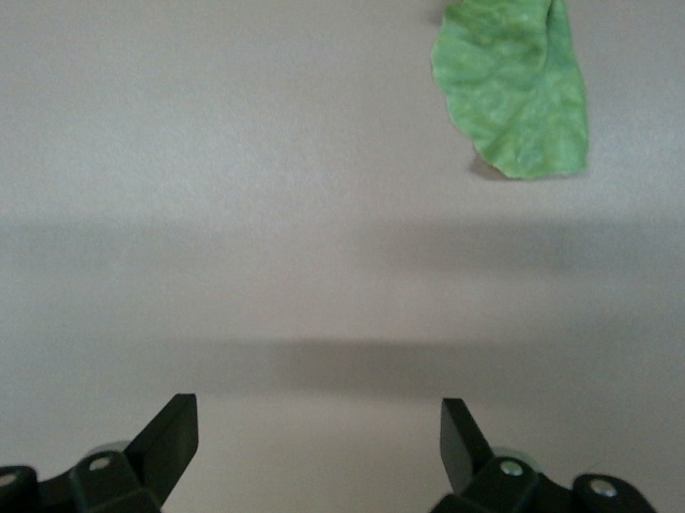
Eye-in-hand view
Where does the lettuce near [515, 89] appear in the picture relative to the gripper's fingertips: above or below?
above
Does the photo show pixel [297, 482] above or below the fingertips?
below
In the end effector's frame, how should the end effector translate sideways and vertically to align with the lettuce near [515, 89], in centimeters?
right by 10.0 / up by 14.8
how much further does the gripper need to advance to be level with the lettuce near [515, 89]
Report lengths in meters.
0.066
